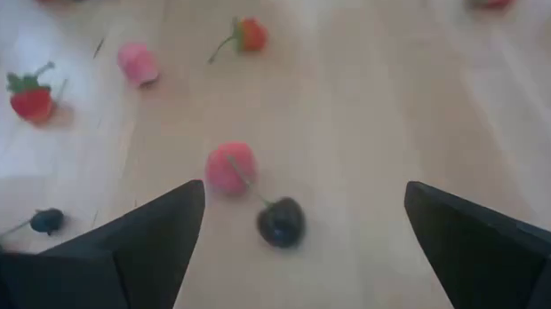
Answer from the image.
Operator: With the dark berry seen at 281,220 as zero, what's the depth of pixel 430,21?
1) 8.7 centimetres
2) 5.8 centimetres
Robot: 1) 8.7 centimetres
Operator: With pixel 120,286 as zero, what's the depth of pixel 51,75?
1) 16.9 centimetres
2) 8.8 centimetres
3) 32.4 centimetres
Robot: 1) 16.9 centimetres
Operator: With pixel 276,252 as zero, what's the depth of pixel 368,35?
1) 4.7 centimetres
2) 7.9 centimetres
Robot: 2) 7.9 centimetres
